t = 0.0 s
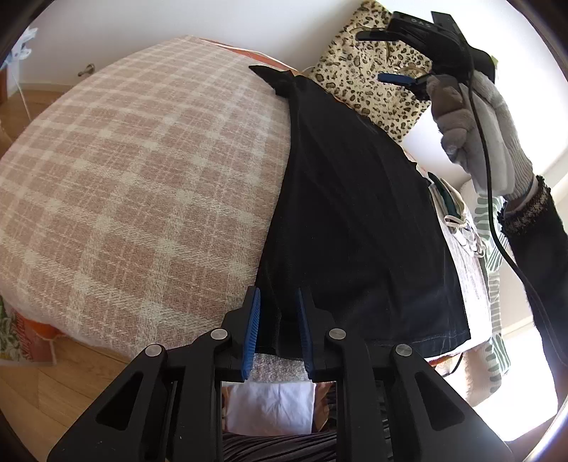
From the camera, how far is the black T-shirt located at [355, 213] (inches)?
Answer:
Maybe 8.4 inches.
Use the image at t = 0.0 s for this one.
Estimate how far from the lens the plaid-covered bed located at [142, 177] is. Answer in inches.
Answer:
I'd say 5.0 inches.
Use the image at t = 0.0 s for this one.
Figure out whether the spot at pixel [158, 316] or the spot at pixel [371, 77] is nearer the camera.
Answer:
The spot at pixel [158, 316] is closer.
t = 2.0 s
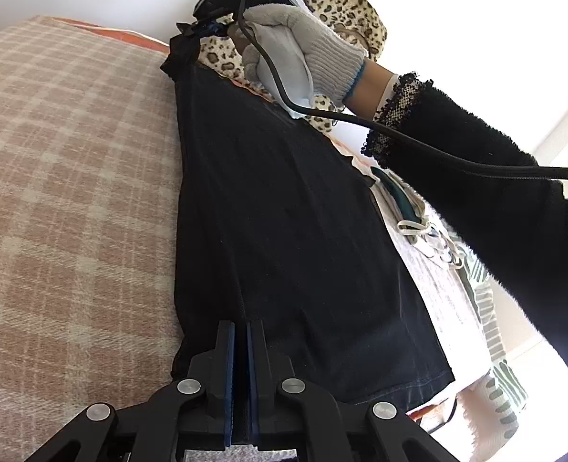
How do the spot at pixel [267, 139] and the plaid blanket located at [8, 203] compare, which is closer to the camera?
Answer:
The plaid blanket located at [8, 203], it seems.
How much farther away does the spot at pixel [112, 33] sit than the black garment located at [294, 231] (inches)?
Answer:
I'd say 3.7 inches.
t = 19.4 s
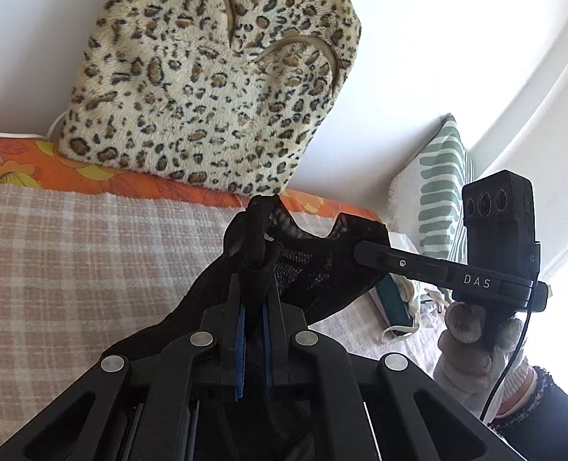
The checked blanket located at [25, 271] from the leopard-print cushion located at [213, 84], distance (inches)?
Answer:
They're about 11.2 inches apart.
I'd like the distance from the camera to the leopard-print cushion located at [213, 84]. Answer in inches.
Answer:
11.9 inches.
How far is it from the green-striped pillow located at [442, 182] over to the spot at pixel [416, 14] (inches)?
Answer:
Close to 20.7 inches.
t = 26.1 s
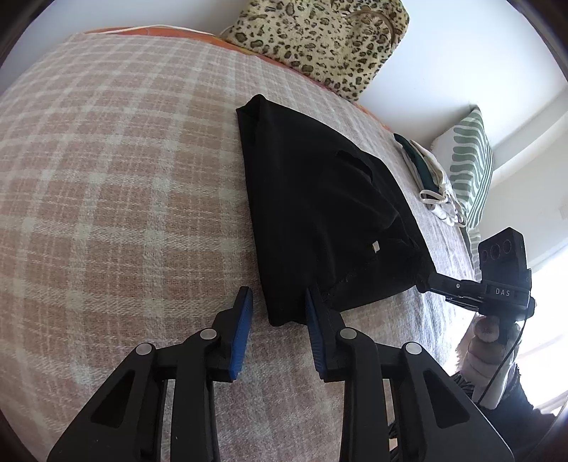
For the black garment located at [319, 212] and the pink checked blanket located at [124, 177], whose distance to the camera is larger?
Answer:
The black garment is further.
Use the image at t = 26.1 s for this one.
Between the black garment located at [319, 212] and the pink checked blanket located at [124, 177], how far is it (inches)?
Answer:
roughly 5.5 inches
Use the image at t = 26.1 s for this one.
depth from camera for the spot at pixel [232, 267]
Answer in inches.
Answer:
I'd estimate 4.9 inches.
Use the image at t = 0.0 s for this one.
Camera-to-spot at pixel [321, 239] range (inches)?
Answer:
Looks like 6.7 inches.
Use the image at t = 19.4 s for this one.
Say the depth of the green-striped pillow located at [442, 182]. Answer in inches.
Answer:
Approximately 31.1 inches.
